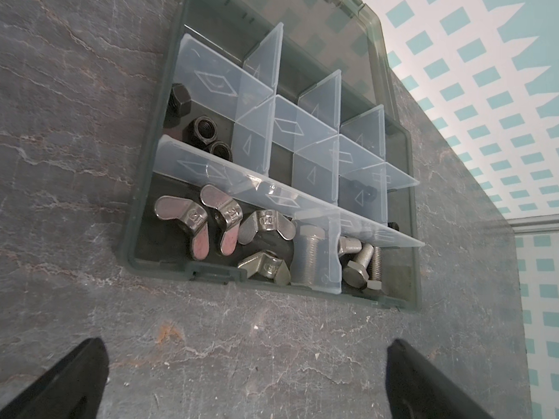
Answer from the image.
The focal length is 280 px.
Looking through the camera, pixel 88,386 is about 8.6 centimeters away.
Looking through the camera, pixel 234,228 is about 21.9 centimeters away.
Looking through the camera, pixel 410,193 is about 35.1 centimeters away.
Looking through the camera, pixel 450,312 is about 48.1 centimeters away.
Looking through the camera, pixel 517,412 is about 60.0 centimeters away.
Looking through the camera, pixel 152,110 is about 19.9 centimeters away.
